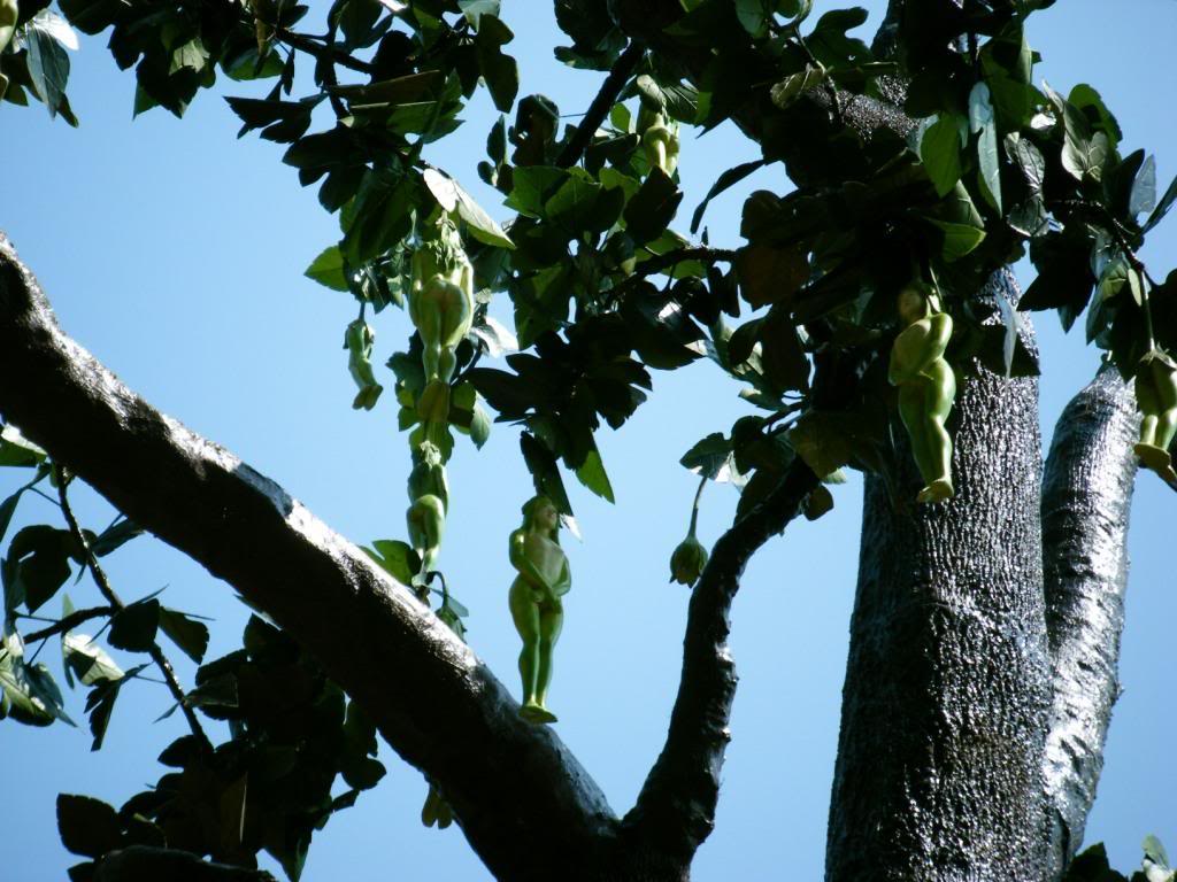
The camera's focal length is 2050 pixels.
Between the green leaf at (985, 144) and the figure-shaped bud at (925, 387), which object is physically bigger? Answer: figure-shaped bud
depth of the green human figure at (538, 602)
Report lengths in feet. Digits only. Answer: 5.9
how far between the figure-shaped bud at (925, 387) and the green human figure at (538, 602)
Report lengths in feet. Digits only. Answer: 1.3
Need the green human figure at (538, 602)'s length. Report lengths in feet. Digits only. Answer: 0.7
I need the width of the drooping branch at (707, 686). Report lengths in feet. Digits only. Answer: 0.2
